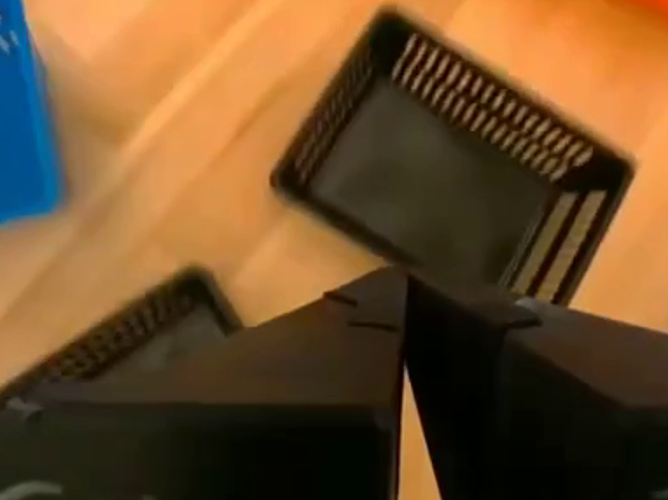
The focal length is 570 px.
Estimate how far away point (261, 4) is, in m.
0.342
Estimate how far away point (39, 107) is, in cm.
28.5
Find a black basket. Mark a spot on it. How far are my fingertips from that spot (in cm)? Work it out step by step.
Where the fingertips would meet: at (398, 298), depth ≈ 11.0 cm
Black basket: at (436, 161), depth ≈ 34.1 cm
Forward = object depth − fingertip depth = 34.1 − 11.0 = 23.1 cm
Right of the fingertips ≈ 4.4 cm
Down from the fingertips ≈ -4.1 cm
Distance = √(forward² + right² + down²) = √(23.1² + 4.4² + (-4.1)²) = 23.9 cm
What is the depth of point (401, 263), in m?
0.320
